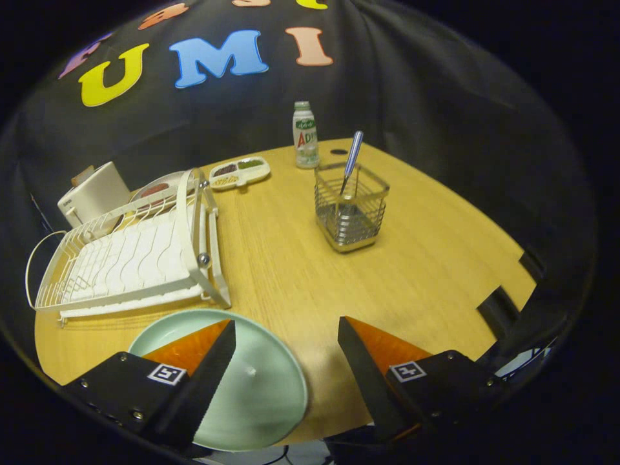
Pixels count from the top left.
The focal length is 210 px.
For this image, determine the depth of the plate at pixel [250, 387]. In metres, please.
0.145 metres

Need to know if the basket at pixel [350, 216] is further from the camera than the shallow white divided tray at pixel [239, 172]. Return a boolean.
false

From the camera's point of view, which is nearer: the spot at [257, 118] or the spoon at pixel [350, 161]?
the spoon at pixel [350, 161]

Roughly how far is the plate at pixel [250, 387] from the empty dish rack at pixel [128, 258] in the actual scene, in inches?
13.3 inches

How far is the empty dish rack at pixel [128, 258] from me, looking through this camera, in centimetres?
28.4 centimetres

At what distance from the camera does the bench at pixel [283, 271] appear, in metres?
0.277 metres

